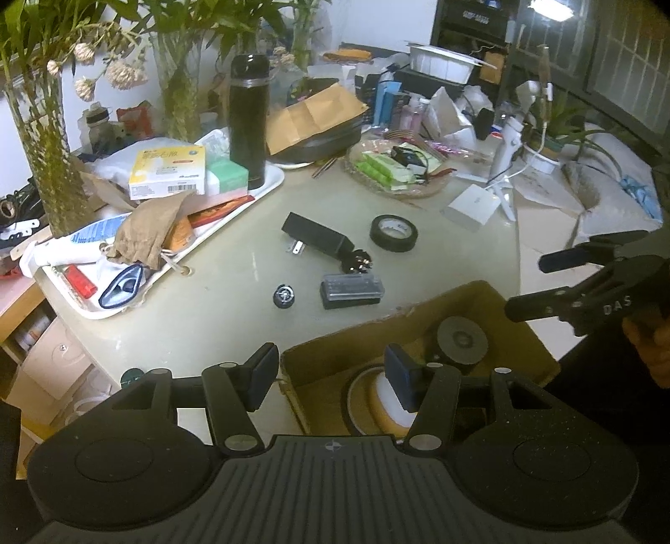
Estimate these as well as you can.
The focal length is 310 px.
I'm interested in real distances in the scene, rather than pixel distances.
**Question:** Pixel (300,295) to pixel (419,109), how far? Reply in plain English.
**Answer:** Just about 66.8 cm.

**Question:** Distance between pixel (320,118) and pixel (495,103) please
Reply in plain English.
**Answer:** approx 107.0 cm

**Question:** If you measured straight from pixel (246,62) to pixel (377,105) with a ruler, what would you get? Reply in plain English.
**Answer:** Just about 51.7 cm.

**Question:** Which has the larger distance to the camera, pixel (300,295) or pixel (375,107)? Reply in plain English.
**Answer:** Pixel (375,107) is farther.

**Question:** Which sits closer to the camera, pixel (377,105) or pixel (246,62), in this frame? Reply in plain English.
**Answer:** Pixel (246,62) is closest.

